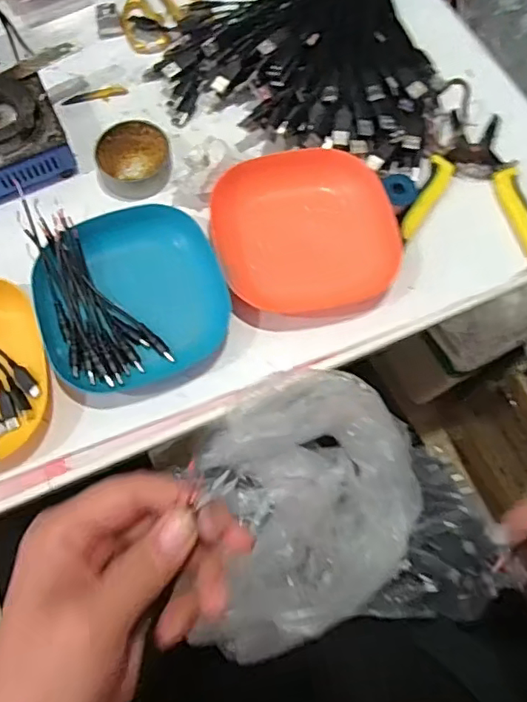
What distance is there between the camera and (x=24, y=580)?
9.50 inches

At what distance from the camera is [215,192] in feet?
1.488

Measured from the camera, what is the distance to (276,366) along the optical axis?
433 mm

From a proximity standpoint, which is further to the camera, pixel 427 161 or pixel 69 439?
pixel 427 161

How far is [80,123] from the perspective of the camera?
1.621 feet

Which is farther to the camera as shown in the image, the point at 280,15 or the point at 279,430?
the point at 280,15

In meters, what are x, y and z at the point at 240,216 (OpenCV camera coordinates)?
(-0.019, -0.110, 0.461)

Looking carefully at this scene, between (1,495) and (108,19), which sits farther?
(108,19)

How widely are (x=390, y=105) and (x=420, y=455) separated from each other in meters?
0.281

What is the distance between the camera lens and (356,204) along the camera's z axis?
0.455m

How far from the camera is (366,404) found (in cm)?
39.3

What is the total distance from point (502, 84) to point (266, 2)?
0.231m

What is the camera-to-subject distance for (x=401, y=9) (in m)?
0.535

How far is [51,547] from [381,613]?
9.72 inches

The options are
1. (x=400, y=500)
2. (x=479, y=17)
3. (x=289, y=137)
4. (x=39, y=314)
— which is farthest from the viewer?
(x=479, y=17)

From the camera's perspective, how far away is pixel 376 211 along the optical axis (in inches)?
17.71

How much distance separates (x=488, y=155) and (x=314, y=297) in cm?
20.2

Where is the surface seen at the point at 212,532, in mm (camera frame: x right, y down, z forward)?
(-23, 76, 258)

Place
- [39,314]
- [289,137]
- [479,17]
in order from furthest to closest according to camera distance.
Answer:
1. [479,17]
2. [289,137]
3. [39,314]

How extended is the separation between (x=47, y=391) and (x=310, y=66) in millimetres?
344

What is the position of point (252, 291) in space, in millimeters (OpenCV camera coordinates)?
(-9, -48, 454)

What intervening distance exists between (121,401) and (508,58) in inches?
34.81

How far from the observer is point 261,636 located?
349 millimetres
